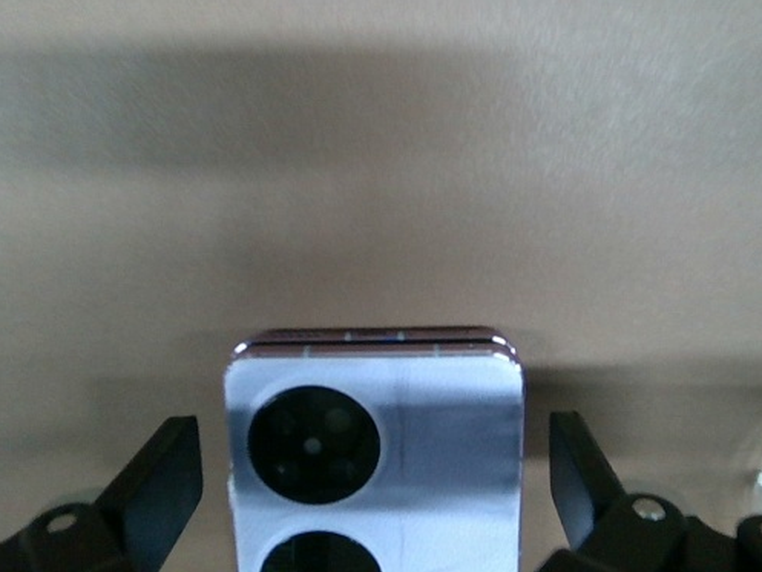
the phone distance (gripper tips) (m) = 0.017
